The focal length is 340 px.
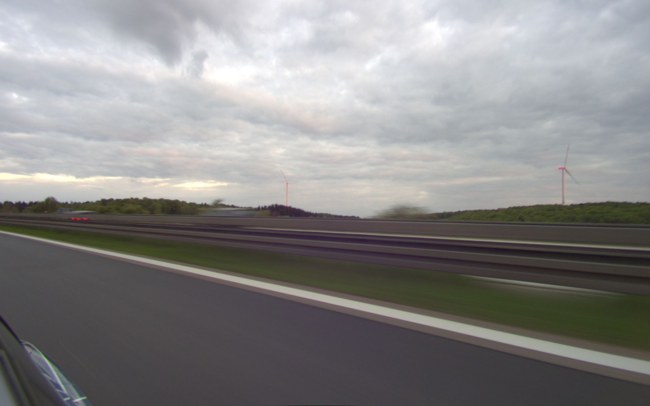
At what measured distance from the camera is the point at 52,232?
65.4 ft

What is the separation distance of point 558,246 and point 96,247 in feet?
48.5

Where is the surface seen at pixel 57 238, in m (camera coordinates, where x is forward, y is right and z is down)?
(17.00, -13.22, 1.80)

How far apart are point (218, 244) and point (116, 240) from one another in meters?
8.12

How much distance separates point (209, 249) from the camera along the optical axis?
9769mm

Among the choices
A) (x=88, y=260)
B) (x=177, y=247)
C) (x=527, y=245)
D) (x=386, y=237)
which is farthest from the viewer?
(x=177, y=247)

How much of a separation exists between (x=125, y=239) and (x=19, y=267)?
600cm

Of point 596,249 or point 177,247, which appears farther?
point 177,247

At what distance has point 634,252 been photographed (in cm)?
544

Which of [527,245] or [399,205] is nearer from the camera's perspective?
[527,245]

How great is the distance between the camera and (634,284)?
3.68 meters

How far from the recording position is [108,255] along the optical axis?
34.8 feet

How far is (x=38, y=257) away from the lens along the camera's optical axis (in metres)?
10.3

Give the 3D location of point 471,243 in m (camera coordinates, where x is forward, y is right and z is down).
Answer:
(6.97, 3.14, 0.84)

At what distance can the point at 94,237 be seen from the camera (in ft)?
51.5

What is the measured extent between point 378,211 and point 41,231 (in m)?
22.3

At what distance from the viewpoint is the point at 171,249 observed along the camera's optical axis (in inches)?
433

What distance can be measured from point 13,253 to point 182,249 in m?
6.29

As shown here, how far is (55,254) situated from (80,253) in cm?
85

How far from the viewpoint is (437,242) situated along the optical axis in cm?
735

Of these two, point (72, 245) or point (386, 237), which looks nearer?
point (386, 237)

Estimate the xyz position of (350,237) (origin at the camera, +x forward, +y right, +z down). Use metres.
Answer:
(8.59, 0.78, 0.87)

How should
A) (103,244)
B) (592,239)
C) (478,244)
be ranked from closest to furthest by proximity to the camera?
(592,239)
(478,244)
(103,244)
